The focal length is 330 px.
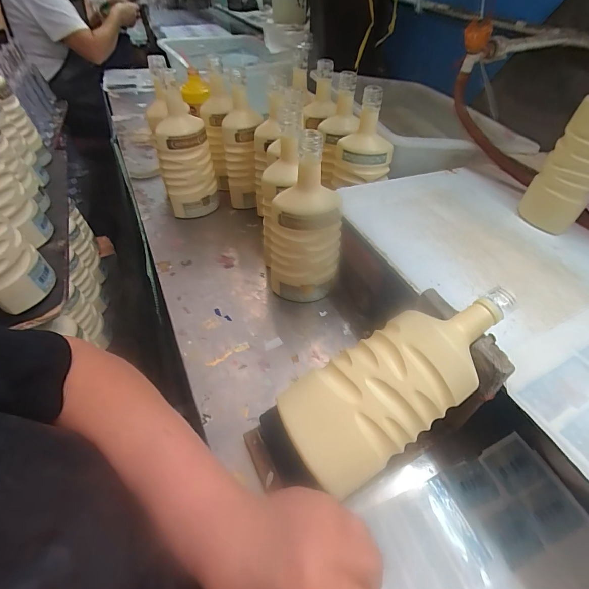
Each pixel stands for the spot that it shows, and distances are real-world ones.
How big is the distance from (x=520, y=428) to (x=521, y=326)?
122 mm

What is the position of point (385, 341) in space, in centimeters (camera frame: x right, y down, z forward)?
(9.1, 4.8, 32.3)

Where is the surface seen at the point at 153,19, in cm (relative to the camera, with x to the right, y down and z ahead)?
(-47.9, -94.1, 119.0)

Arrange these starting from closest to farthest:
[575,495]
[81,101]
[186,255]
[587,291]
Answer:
1. [575,495]
2. [587,291]
3. [186,255]
4. [81,101]

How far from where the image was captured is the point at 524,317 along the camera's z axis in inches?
14.48

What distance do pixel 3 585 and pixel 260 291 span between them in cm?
44.4

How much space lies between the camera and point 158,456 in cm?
26.4

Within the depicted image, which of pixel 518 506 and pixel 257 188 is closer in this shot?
pixel 518 506

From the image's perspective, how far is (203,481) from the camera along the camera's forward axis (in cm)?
25.8

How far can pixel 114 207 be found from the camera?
5.105 ft

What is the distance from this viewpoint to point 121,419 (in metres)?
0.276

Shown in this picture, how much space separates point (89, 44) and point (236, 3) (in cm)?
49.6

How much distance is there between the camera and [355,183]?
60.4 cm

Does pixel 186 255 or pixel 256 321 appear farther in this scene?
pixel 186 255

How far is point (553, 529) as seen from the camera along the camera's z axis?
0.317m

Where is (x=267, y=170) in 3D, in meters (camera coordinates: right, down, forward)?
(-0.040, -0.190, 0.516)

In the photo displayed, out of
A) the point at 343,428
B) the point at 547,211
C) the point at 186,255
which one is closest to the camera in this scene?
the point at 343,428

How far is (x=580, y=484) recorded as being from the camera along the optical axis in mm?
325

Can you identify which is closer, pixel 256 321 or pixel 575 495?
pixel 575 495

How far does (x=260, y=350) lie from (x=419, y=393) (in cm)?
25.8

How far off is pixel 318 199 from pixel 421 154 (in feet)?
0.970

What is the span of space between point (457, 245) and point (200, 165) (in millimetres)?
489

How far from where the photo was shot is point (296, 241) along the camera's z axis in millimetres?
471
